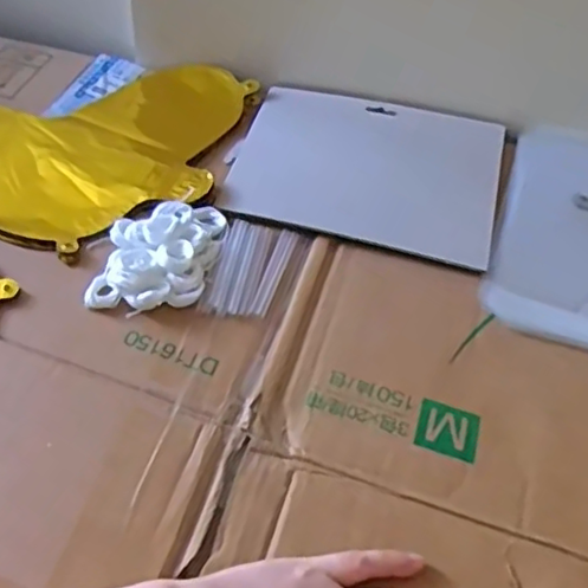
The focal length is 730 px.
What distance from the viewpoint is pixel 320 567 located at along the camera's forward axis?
382 mm

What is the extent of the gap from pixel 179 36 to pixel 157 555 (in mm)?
455

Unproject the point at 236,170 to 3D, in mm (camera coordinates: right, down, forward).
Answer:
(-49, -100, 588)

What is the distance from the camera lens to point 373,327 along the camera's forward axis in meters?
0.50

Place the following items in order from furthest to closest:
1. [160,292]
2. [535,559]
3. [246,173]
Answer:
[246,173] → [160,292] → [535,559]

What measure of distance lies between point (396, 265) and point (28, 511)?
29.8 cm

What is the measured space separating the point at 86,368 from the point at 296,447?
0.457ft

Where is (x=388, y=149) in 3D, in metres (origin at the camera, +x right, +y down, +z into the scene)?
(0.075, -0.123, 0.639)

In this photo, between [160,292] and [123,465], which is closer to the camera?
[123,465]

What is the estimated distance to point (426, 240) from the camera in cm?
61.0

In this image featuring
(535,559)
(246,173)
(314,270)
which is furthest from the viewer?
(246,173)

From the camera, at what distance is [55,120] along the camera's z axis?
60.7 centimetres

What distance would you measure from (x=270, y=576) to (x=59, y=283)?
243mm

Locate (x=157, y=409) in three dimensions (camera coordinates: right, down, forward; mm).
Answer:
(-85, 70, 445)

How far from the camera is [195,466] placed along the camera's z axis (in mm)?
425

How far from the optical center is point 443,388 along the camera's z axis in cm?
47.7

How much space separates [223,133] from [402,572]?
0.37 metres

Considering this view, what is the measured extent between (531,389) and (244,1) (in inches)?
15.52

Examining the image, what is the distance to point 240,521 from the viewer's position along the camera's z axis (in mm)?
409

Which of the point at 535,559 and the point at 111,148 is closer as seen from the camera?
the point at 535,559

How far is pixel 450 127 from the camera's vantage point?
0.64 m

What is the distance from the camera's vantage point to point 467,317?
513 millimetres

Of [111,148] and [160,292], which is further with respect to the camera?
[111,148]
